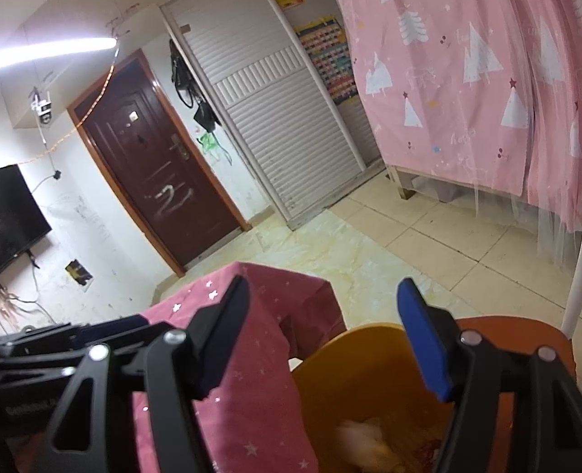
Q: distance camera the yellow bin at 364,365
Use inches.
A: 13.5 in
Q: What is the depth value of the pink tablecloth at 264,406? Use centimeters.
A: 21.2 cm
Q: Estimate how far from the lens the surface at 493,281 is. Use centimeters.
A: 86.3 cm
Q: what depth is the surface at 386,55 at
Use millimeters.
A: 1063 mm
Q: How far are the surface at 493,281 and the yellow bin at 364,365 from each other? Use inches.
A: 33.6 in
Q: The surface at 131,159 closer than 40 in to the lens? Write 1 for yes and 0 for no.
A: 0
